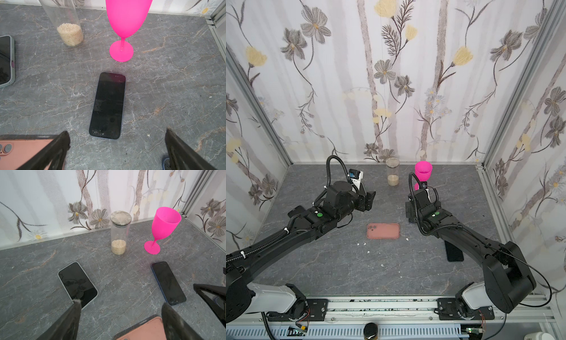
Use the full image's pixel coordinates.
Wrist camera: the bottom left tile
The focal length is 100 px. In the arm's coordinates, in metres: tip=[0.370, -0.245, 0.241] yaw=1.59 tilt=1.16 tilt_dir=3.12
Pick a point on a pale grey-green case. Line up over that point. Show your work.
Pale grey-green case: at (78, 283)
Going straight down, the gripper lands at: (112, 327)
Offset right in the picture ≈ -0.118 m
Offset up in the picture ≈ 0.108 m
Picture right, in the arm's axes = (cos(yaw), sin(yaw)) = (cos(1.59), sin(1.59)) = (-0.019, 1.000)
Picture up, in the arm's axes = (-sin(yaw), cos(yaw)) = (-1.000, -0.019)
Move = offset right × picture right + offset up × picture up = -0.118 × (-0.019, 1.000) + 0.108 × (-1.000, -0.019) = (-0.106, -0.120) m
New position = tip + move = (0.370, -0.245) + (-0.106, -0.120) = (0.264, -0.365) m
Length of the move = √((-0.106)² + (-0.120)²) = 0.160 m
Lined up to begin with (within 0.02 m)? 0.160 ≥ 0.02, so no
